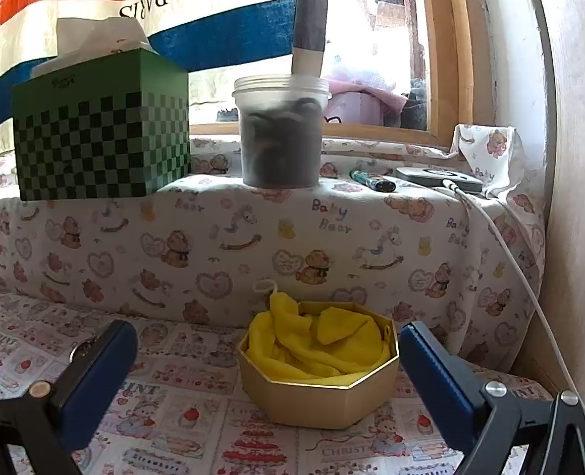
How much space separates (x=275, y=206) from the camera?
26.4 cm

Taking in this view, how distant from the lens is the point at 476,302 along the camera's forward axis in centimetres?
29.4

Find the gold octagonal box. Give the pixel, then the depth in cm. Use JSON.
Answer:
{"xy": [318, 389], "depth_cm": 17.2}

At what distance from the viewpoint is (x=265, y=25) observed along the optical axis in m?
0.256

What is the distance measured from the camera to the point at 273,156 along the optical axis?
27.2cm

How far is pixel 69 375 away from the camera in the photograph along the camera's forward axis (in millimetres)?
63

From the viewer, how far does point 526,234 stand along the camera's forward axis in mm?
243

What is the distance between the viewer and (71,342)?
0.243 meters

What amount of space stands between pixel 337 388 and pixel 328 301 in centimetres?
13.1

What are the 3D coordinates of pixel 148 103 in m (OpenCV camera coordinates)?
(-0.122, -0.115, 0.226)

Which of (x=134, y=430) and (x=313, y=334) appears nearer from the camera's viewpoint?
(x=134, y=430)

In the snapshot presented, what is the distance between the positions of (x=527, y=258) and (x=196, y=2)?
46.2 centimetres

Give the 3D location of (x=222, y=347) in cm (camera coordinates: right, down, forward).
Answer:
(-6.4, 10.4, 27.3)

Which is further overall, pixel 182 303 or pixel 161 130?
pixel 182 303

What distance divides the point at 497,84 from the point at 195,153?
0.420 m

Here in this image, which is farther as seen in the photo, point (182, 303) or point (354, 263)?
point (182, 303)

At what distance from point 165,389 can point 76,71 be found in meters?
0.289

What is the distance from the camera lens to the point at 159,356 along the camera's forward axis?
0.819ft
